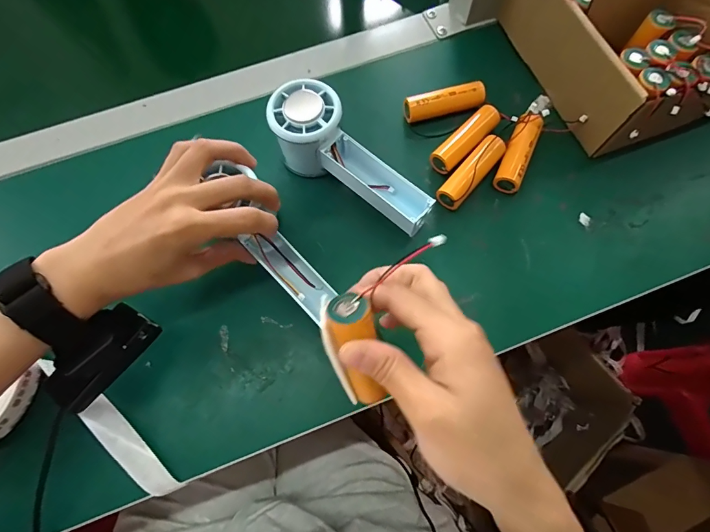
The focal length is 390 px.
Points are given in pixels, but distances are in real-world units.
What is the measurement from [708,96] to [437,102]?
20.0cm

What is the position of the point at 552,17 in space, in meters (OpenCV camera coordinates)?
(0.166, -0.209, 0.327)

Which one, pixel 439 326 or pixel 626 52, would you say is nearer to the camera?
pixel 439 326

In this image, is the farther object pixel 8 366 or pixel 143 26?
pixel 143 26

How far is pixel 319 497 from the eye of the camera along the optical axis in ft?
1.41

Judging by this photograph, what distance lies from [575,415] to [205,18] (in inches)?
49.08

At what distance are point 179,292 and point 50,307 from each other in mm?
89

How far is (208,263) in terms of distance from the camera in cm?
26.6

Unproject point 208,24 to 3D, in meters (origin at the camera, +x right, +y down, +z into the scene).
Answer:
(-0.385, -0.633, 1.023)

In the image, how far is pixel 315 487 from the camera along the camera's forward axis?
43.9 centimetres

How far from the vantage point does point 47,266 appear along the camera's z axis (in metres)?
0.23

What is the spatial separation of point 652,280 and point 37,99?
1.09 meters

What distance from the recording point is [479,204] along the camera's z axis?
0.34 m

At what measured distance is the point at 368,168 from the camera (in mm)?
327

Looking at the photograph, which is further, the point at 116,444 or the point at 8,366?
the point at 116,444

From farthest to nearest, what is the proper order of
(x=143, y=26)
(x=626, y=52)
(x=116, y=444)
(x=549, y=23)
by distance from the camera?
(x=143, y=26), (x=549, y=23), (x=626, y=52), (x=116, y=444)

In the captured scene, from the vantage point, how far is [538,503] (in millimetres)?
164

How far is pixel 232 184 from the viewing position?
24.6 cm

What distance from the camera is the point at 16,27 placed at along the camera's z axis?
0.67 m

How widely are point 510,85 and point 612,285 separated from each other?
0.692 ft

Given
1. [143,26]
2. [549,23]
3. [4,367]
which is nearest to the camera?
[4,367]

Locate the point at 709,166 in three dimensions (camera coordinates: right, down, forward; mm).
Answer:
(319, -90, 352)

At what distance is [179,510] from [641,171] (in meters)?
0.57
